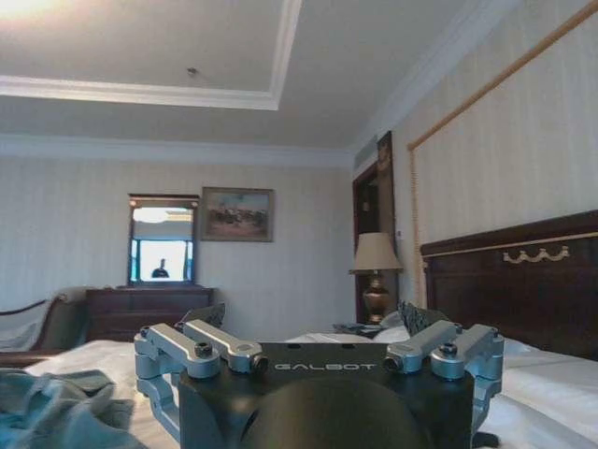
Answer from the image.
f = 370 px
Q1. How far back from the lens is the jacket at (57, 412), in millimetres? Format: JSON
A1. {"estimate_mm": 569}

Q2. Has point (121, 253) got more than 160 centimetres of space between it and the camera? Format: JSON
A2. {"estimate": true}

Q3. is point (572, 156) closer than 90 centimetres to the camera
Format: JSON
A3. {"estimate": false}

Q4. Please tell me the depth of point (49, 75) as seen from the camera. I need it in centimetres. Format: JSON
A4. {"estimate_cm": 292.5}

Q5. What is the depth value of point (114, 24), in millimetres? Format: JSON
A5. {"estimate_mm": 2363}

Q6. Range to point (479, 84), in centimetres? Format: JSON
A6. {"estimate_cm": 199.8}

